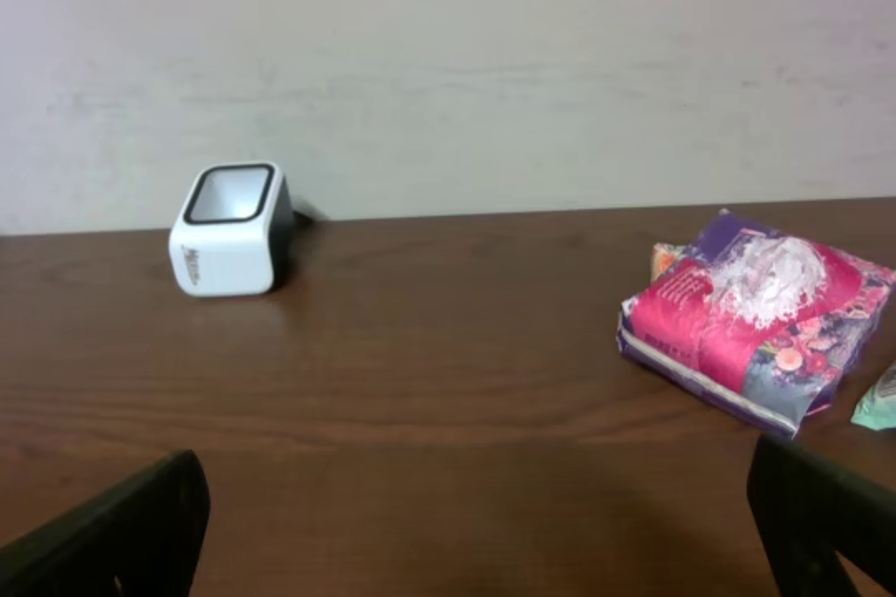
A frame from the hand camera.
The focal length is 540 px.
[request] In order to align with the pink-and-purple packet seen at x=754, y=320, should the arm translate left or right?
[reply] Right.
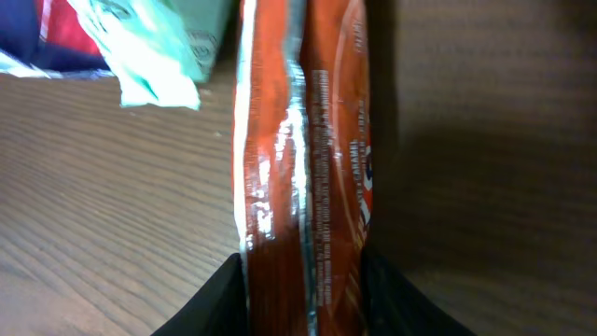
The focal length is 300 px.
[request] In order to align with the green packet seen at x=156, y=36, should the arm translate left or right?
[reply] Left.
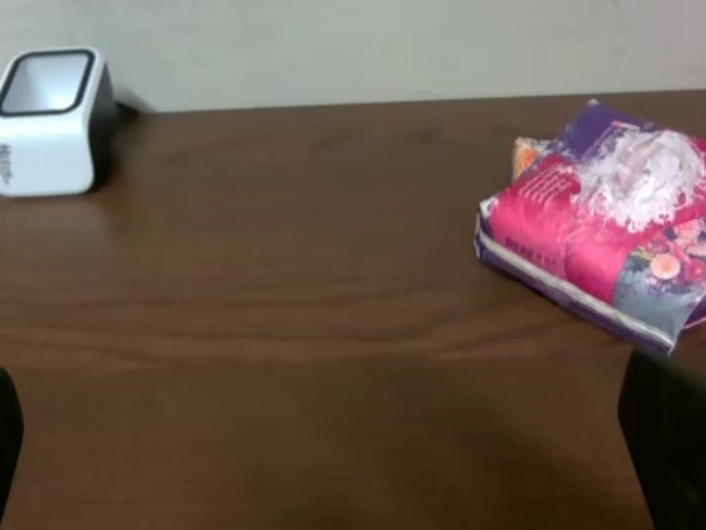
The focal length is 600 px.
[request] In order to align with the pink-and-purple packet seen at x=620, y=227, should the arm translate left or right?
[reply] Right.
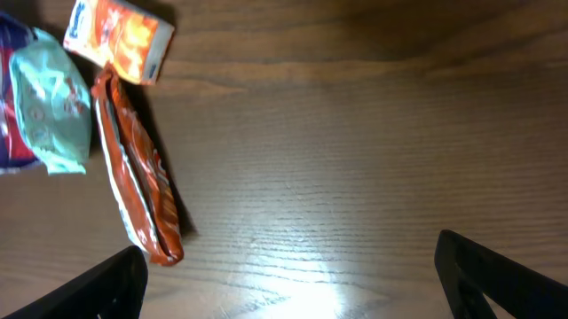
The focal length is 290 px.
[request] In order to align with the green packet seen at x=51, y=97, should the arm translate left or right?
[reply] Left.
